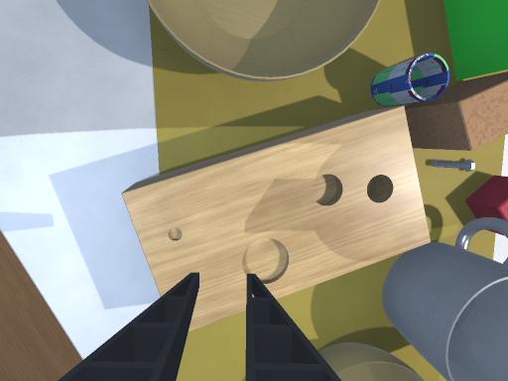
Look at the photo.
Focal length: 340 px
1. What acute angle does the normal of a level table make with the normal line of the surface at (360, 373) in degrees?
0
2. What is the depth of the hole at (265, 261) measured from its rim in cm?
0.6
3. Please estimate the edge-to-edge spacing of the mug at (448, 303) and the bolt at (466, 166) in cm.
4.4
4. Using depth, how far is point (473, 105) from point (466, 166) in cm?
9.6
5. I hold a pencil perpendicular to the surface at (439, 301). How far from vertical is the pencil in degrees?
90
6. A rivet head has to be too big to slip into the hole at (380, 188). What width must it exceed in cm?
2.0
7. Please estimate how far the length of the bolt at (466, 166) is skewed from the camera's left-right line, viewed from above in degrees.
4
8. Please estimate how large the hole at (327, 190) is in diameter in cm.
2.2
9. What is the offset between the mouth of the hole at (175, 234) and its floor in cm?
0.3
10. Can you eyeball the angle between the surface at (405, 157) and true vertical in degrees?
90
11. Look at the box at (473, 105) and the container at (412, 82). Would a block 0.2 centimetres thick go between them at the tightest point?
yes
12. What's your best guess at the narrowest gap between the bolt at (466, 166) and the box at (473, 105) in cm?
1.9
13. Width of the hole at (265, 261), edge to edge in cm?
3.2
